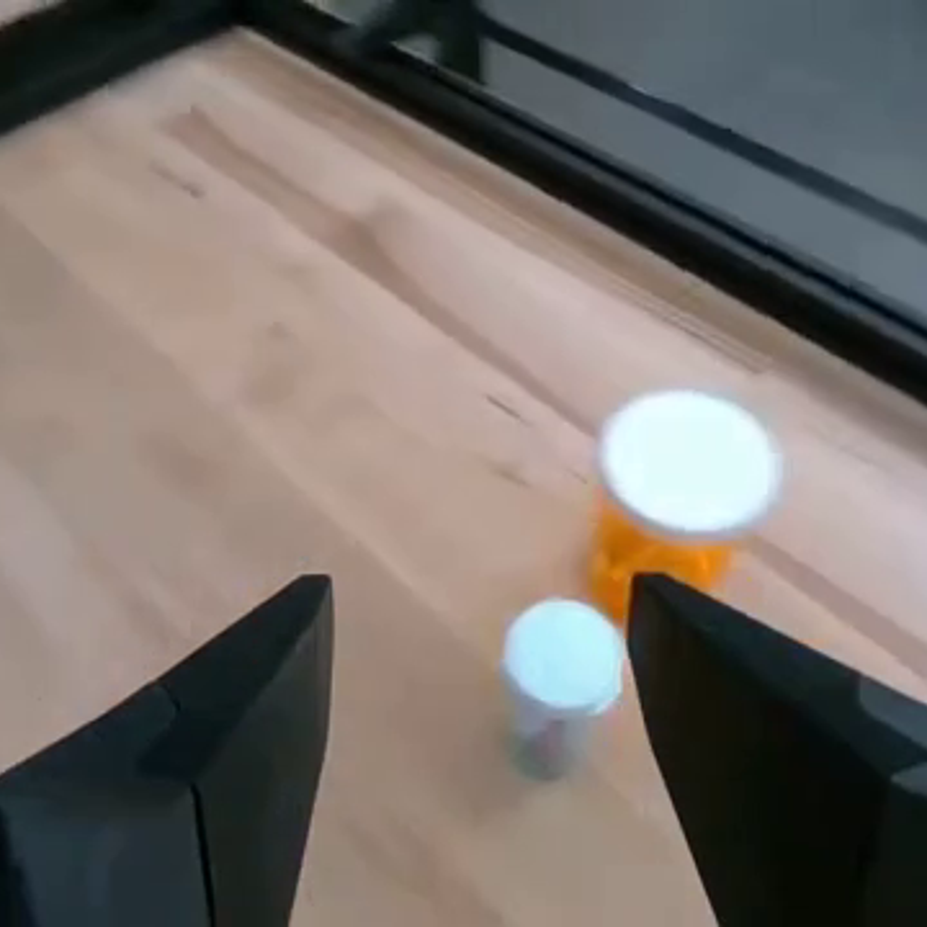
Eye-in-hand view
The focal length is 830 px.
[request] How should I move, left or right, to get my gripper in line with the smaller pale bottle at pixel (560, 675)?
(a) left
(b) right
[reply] (b) right
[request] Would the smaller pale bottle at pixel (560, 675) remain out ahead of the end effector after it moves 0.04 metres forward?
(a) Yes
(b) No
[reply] (a) Yes
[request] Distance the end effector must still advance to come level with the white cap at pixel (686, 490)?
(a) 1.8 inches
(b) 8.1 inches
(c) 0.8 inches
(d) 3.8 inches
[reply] (d) 3.8 inches
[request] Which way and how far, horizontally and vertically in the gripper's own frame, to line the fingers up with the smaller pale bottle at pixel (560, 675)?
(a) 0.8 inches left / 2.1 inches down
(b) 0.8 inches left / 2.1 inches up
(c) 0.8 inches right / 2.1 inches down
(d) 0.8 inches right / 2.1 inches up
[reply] (c) 0.8 inches right / 2.1 inches down
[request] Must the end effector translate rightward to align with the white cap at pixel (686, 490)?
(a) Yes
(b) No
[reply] (a) Yes
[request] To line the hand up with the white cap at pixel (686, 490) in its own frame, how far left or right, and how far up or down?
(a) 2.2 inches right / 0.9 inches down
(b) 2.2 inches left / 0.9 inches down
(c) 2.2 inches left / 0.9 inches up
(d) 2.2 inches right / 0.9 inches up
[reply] (a) 2.2 inches right / 0.9 inches down
